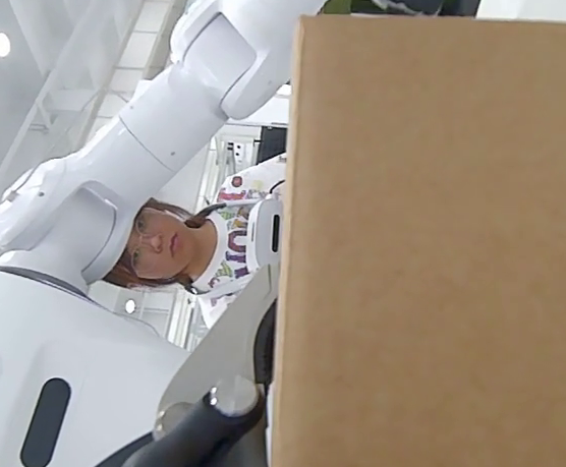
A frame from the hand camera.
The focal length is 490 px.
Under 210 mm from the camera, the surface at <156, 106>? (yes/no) no
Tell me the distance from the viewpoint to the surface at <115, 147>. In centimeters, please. Looking through the camera, the surface at <115, 147> is about 50.5 cm away.
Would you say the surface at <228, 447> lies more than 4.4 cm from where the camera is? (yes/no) yes
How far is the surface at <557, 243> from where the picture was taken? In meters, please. The surface at <557, 243> has a depth from the camera of 0.067 m.
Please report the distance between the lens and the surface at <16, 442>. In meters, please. The surface at <16, 442> appears at a camera distance of 0.349 m.
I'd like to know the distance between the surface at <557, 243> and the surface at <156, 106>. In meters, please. The distance from the surface at <557, 243> to the surface at <156, 106> is 0.472 m.
